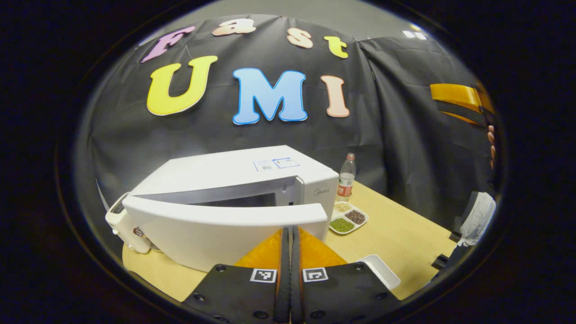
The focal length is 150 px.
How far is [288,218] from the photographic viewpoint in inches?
5.62

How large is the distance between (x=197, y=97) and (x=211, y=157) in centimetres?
34.4

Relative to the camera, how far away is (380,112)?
799 mm

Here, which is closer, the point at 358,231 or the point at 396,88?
the point at 358,231

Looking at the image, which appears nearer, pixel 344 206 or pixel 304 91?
pixel 344 206

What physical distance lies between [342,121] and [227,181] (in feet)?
2.48

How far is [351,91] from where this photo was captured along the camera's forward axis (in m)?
0.75

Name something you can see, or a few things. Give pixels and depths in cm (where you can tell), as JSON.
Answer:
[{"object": "white microwave", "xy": [234, 173], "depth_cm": 26.2}, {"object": "white empty tray", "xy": [382, 272]}, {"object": "bottle", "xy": [345, 177], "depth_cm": 53.6}, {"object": "wooden table", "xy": [405, 234]}, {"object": "white toaster", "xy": [119, 221]}]

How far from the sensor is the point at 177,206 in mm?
130

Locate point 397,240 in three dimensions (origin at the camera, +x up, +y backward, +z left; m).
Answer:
(-0.289, -0.316, -0.369)

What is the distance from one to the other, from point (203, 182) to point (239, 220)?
0.14m

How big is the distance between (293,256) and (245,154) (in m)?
0.35

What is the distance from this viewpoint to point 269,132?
644 millimetres

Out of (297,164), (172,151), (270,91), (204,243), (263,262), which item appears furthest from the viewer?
(270,91)

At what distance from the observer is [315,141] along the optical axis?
2.418ft

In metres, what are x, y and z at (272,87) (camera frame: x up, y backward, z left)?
(0.416, -0.584, 0.077)

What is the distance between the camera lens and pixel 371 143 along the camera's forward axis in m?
0.83

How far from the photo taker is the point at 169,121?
1.386 ft
